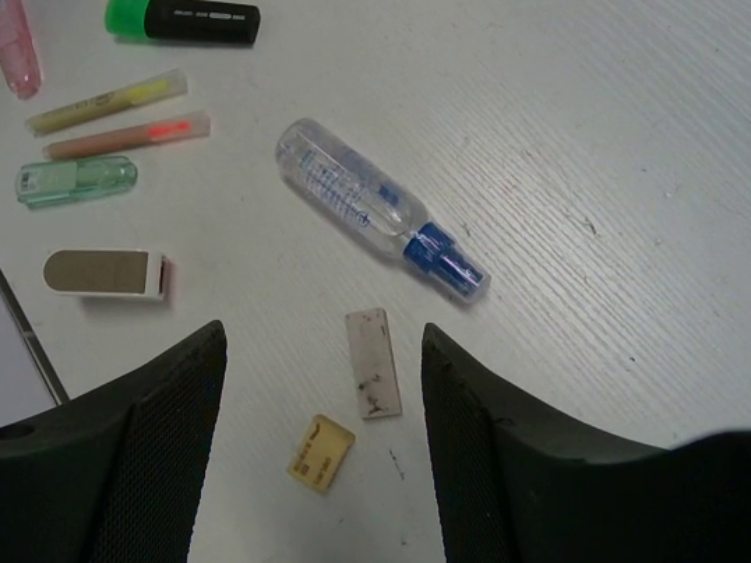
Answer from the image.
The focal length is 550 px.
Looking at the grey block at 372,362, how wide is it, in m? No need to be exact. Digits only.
0.02

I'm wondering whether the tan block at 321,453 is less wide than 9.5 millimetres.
No.

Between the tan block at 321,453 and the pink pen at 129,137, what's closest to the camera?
tan block

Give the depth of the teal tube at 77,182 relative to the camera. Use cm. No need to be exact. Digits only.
34

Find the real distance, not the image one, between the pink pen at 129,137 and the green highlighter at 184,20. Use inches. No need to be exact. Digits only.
3

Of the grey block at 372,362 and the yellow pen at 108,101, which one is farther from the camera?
yellow pen

